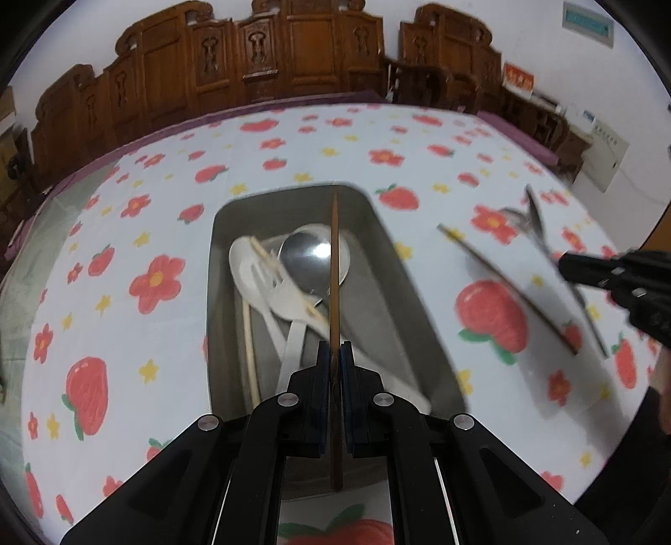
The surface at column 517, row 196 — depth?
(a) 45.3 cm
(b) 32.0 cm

(b) 32.0 cm

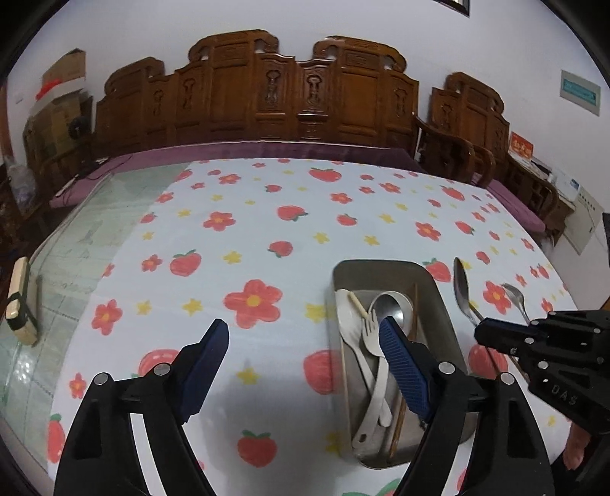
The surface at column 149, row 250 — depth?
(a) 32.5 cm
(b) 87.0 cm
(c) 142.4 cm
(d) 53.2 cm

(a) 32.5 cm

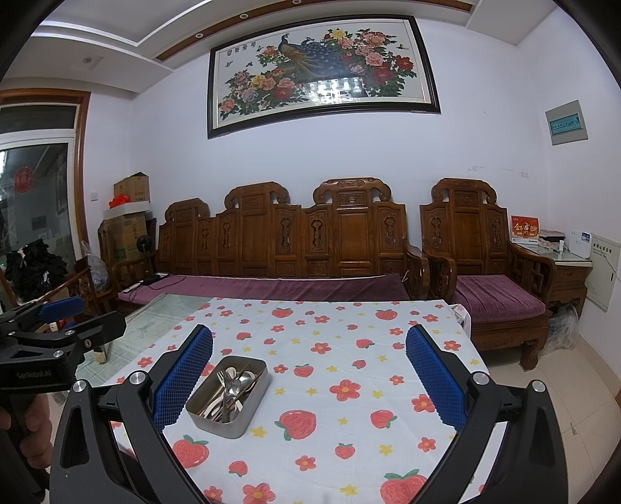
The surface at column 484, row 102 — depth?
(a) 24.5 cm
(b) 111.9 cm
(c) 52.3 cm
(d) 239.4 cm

(b) 111.9 cm

